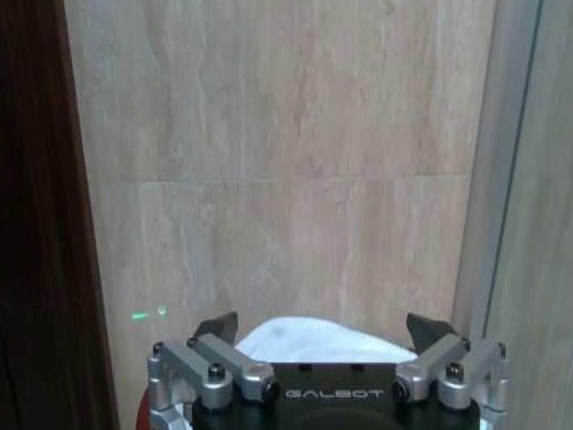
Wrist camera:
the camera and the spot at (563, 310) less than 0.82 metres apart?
yes
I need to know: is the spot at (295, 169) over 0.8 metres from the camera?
no
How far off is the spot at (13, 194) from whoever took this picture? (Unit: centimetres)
50.4 centimetres
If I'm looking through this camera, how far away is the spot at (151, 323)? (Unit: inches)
18.2 inches
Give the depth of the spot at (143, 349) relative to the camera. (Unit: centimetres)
47.1 centimetres
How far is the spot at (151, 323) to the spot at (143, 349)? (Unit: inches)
1.2 inches
